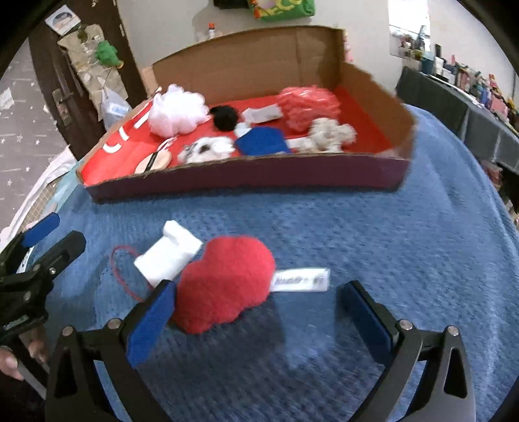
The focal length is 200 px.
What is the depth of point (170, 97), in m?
0.214
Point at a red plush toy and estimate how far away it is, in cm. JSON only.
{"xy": [231, 277], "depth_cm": 9.7}
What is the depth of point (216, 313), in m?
0.095
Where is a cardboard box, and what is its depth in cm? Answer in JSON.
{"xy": [255, 63], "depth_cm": 26.0}
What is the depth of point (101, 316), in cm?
11.6
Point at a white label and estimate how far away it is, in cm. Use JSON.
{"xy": [300, 279], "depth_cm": 11.7}
